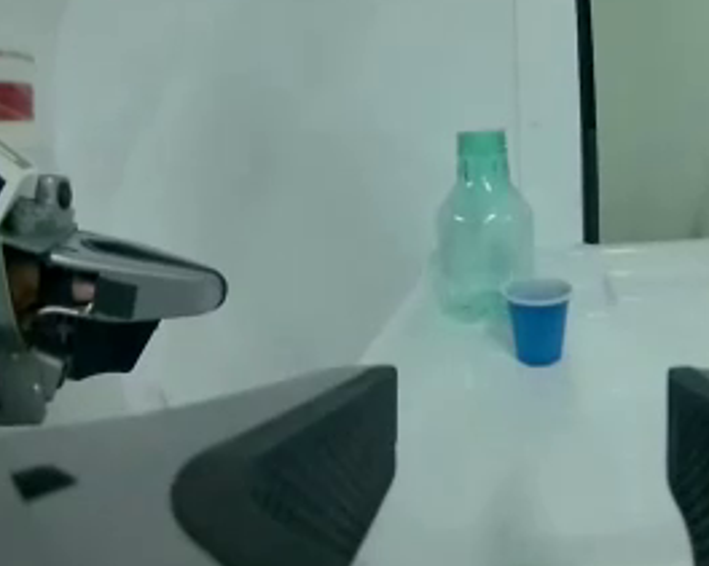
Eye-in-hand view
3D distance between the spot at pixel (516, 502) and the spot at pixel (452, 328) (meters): 0.271
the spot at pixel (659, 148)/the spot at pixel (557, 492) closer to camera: spot at pixel (557, 492)
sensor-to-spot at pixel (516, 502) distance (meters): 0.241
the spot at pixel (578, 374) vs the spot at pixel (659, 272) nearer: spot at pixel (578, 374)
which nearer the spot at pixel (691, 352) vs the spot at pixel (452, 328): spot at pixel (691, 352)
